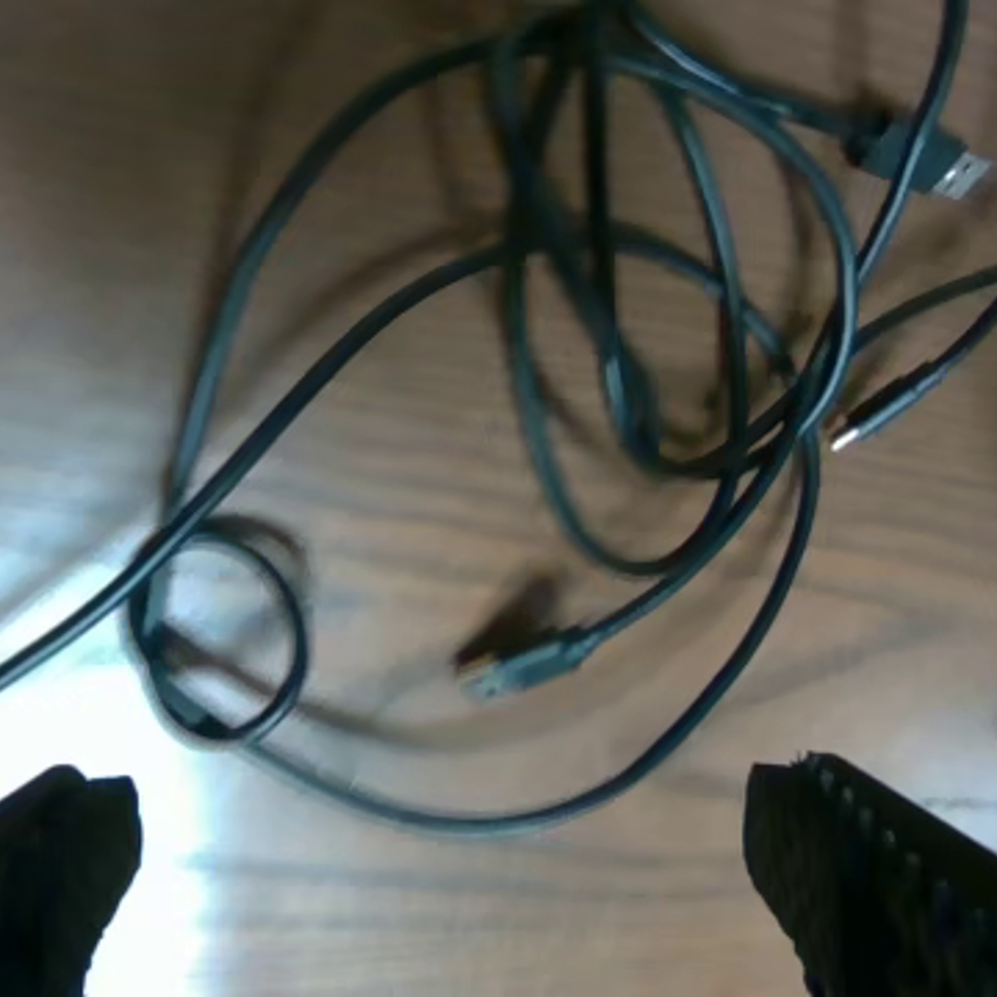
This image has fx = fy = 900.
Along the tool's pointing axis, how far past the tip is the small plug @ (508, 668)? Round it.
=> 12 centimetres
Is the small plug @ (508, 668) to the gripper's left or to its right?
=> right
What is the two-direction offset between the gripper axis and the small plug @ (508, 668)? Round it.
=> right 2 centimetres, down 7 centimetres
